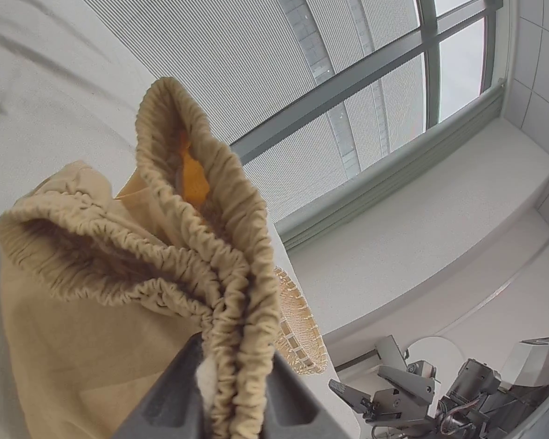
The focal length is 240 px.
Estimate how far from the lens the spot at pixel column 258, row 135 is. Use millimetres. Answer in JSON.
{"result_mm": 1383}
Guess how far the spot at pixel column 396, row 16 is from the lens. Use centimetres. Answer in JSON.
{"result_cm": 114.8}
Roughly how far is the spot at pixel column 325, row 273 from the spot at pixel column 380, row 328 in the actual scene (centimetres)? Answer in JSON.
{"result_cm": 85.0}
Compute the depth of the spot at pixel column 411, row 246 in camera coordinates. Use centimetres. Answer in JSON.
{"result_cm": 189.6}
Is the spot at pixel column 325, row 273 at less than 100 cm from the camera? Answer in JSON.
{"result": false}
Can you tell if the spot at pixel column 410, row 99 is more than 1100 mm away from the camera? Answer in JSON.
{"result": true}
